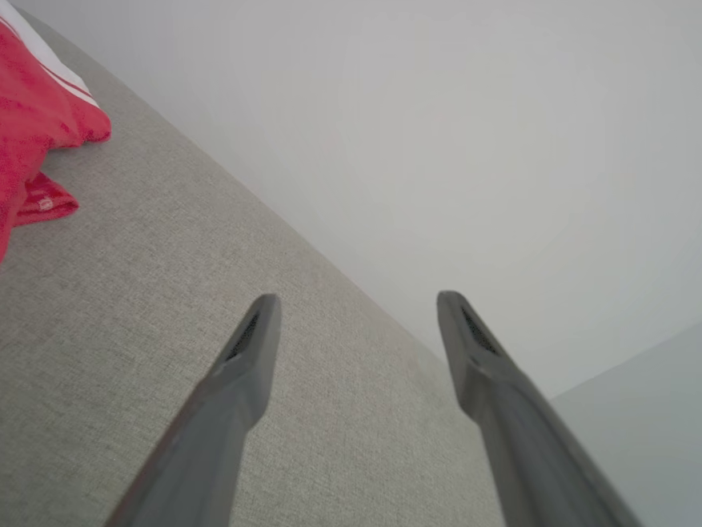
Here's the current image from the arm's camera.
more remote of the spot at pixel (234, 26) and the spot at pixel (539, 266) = The spot at pixel (539, 266).
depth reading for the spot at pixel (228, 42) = 46.8 centimetres.
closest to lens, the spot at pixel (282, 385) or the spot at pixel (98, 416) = The spot at pixel (98, 416).
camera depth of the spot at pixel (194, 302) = 26.3 centimetres.
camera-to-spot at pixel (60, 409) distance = 17.6 centimetres.
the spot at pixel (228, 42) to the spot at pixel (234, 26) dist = 1.9 centimetres.
